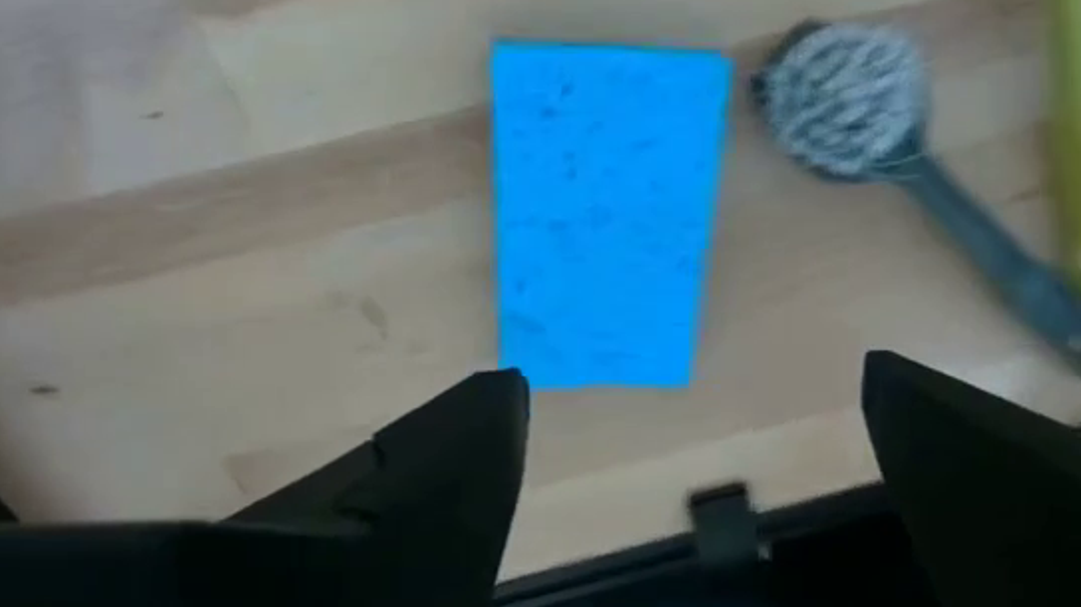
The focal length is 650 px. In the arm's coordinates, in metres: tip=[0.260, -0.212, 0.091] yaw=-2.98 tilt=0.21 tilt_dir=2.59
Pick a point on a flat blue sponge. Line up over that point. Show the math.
Flat blue sponge: pixel (610, 205)
Spot straight below the gripper: (619, 191)
Error right in the image ≈ -0.003 m
Error up in the image ≈ -0.005 m
Image right, in the arm's axes = (cos(yaw), sin(yaw)) = (cos(-2.98), sin(-2.98)) = (-0.987, -0.161)
Image up, in the arm's axes = (-sin(yaw), cos(yaw)) = (0.161, -0.987)
Move = error right × image right + error up × image up = -0.003 × (-0.987, -0.161) + (-0.005) × (0.161, -0.987) = (0.002, 0.005) m
Goal = tip + move = (0.260, -0.212) + (0.002, 0.005) = (0.262, -0.207) m
Distance to move = √(0.002² + 0.005²) = 0.005 m
Already lined up (within 0.02 m)? 0.005 < 0.02, so yes
